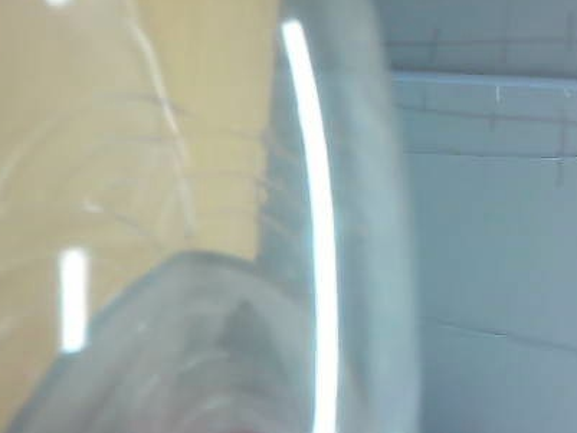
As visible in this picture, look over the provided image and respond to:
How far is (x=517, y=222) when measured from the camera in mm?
1620

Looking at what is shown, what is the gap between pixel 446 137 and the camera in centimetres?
166.1

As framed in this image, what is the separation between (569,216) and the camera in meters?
1.584

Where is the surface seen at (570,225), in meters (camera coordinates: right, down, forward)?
(0.665, 0.019, 1.584)

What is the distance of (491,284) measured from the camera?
164.0 centimetres

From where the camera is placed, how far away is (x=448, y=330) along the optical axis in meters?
1.672

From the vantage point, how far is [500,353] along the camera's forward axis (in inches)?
64.65

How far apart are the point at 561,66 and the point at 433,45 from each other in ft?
0.991

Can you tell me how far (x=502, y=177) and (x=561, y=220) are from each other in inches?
6.54

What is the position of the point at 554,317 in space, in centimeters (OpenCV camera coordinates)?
(63.1, 23.8, 160.2)

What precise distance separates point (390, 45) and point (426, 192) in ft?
1.273

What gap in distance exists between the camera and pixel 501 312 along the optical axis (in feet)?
5.369

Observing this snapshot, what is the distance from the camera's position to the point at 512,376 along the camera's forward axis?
163.6 centimetres

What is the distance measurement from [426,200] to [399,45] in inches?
15.90

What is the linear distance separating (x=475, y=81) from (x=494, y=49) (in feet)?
0.283

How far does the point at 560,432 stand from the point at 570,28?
957 millimetres

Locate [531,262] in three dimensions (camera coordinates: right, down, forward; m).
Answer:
(0.584, 0.110, 1.613)

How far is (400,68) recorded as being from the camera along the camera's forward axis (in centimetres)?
167.6
